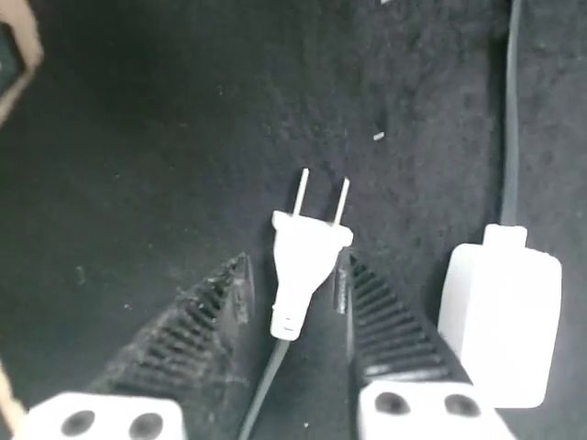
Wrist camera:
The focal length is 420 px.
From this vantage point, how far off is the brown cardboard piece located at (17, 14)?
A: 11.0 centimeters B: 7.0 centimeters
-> A
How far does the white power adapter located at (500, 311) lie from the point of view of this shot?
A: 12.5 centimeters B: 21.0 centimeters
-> A
